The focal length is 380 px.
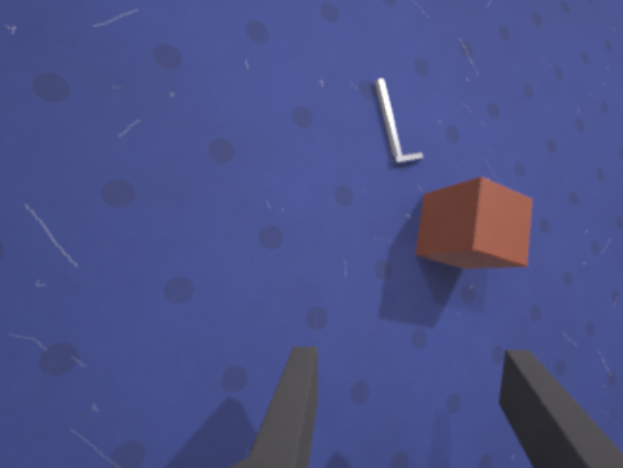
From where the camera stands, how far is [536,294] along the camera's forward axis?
0.539ft

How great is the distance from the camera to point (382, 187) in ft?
0.454

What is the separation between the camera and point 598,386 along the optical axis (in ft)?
0.575

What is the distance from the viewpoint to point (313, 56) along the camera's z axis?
0.133m

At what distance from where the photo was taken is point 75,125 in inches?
4.14

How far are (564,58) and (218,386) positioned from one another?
0.228 meters

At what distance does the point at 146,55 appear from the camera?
113 millimetres

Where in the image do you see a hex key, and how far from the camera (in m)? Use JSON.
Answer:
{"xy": [392, 129], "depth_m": 0.139}

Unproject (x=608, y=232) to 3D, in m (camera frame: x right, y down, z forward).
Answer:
(0.164, -0.001, 0.191)

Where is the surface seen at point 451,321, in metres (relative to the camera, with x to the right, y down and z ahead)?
(0.056, 0.034, 0.144)

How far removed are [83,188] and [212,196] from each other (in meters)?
0.031

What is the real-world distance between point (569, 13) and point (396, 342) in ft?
0.683

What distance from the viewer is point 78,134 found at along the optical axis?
105mm

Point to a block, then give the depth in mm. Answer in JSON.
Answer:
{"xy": [476, 226], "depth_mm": 115}

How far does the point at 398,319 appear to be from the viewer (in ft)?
0.444

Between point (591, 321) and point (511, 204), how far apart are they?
0.356 feet
